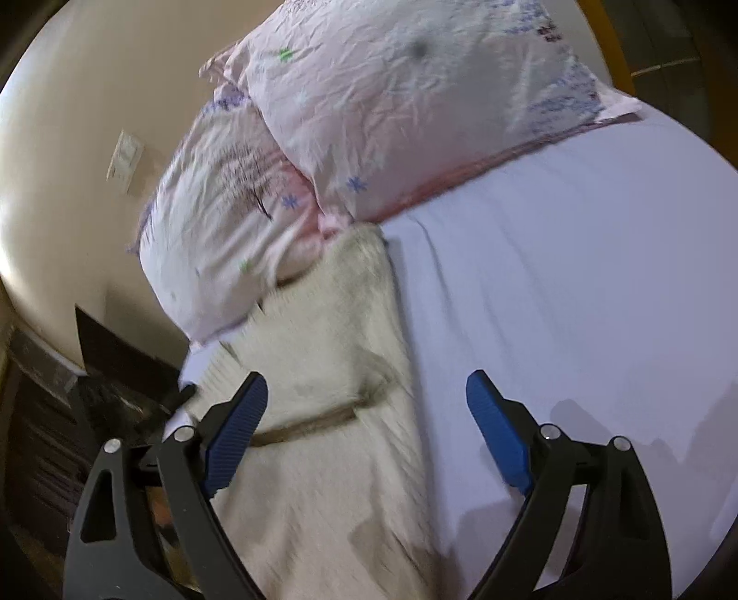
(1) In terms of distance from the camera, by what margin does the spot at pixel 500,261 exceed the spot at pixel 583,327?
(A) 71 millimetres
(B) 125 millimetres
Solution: (A)
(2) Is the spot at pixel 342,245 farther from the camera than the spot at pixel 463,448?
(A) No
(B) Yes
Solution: (B)
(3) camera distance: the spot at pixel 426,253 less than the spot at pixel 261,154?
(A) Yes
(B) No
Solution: (A)
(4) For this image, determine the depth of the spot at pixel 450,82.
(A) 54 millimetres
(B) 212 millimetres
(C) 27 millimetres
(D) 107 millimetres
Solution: (B)
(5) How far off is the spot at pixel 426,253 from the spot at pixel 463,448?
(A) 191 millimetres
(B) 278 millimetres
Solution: (A)
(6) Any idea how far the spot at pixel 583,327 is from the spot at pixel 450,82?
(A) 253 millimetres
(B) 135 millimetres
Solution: (A)
